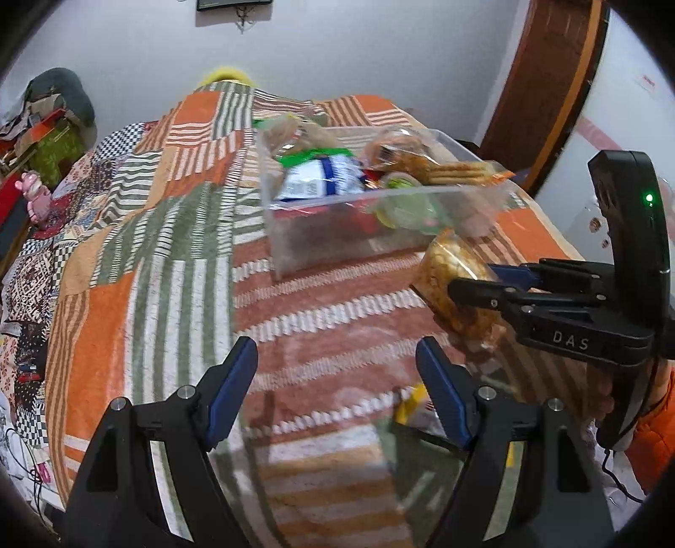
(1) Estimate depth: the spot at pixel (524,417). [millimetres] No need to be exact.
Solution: 57
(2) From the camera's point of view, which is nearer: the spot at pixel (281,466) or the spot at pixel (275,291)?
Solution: spot at pixel (281,466)
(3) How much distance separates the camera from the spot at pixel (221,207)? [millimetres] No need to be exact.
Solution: 286
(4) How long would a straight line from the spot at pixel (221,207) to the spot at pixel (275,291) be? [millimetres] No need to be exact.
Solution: 151
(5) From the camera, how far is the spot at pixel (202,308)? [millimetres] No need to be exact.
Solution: 206
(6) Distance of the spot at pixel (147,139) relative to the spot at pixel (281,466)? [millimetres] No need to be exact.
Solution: 726
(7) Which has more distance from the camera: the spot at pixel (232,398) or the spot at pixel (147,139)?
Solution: spot at pixel (147,139)
